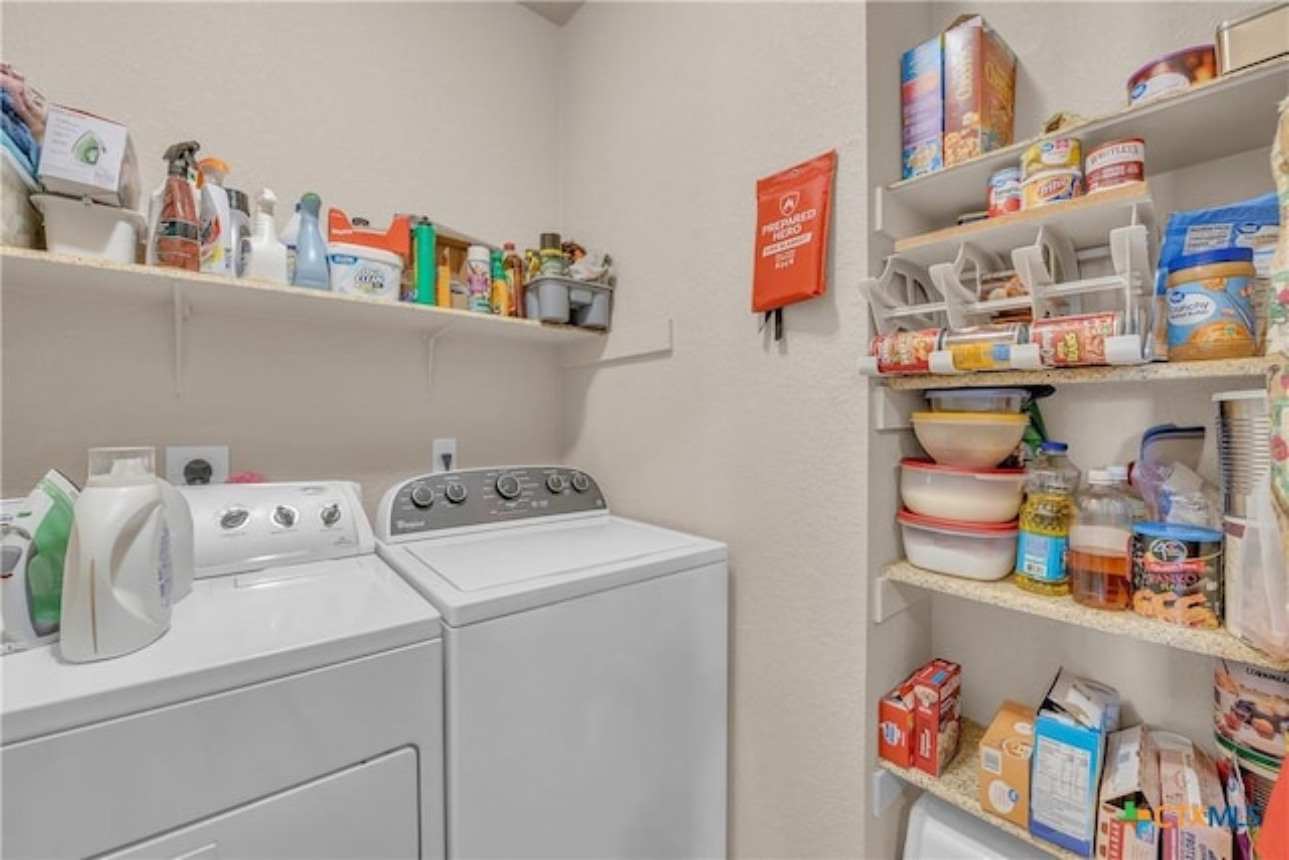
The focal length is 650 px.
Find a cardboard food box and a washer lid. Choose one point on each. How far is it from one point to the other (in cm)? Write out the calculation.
Cardboard food box: pixel (977, 89), depth ≈ 115.1 cm
Washer lid: pixel (542, 564), depth ≈ 124.0 cm
Offset across the image ≈ 116.3 cm
Depth offset = 124.0 - 115.1 = 8.9 cm
Distance = √(offset across the image² + depth offset²) = √(116.3² + 8.9²) = 116.6 cm
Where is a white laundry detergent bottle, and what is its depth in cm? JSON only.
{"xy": [121, 558], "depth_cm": 90.0}
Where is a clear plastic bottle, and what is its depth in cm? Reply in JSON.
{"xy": [1046, 520], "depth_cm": 110.2}
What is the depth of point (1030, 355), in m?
1.019
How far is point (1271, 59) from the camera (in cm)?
89.1
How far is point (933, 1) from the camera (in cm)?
137.7
